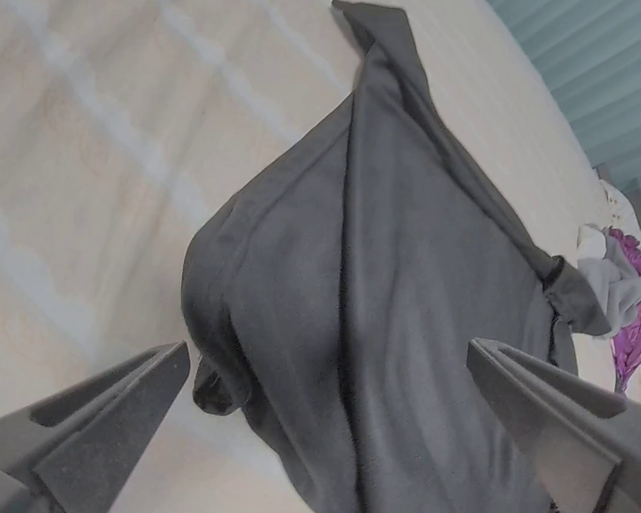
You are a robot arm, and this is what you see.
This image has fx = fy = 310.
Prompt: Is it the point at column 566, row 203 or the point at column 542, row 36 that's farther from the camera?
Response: The point at column 542, row 36 is the more distant one.

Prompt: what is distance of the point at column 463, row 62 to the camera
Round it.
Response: It's 39 centimeters away.

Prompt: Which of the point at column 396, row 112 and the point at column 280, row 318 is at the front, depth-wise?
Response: The point at column 280, row 318 is closer.

